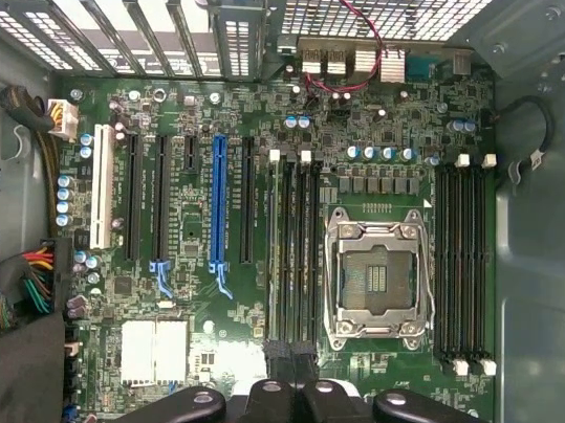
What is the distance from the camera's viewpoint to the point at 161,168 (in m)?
0.291

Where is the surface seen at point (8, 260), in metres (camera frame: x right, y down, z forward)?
(-0.158, 0.028, 0.232)

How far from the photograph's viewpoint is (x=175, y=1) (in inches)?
7.59

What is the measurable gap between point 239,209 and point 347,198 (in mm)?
80

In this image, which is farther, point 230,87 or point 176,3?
point 230,87

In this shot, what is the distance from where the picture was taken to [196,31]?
0.733ft

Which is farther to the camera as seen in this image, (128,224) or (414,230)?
(414,230)

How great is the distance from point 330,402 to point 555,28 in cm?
22.1

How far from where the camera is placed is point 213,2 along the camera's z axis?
193mm

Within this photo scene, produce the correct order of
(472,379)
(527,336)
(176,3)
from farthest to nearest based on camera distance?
(472,379)
(527,336)
(176,3)

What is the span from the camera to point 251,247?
299 mm

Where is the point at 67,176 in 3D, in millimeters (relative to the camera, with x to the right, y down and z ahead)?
(-154, -25, 289)

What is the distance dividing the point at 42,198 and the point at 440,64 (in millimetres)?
304

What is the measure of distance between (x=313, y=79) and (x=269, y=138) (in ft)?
0.181

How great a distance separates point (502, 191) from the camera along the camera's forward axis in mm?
313

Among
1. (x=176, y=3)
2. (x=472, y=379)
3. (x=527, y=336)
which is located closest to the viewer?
(x=176, y=3)

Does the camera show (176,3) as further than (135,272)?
No

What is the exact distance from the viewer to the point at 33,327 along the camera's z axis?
0.229m

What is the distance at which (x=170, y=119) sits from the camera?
298 mm

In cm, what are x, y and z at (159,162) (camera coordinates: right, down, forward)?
(-8.7, -3.5, 28.9)

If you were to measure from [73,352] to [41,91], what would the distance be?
183mm

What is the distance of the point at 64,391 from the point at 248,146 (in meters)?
0.214

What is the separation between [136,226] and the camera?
293mm
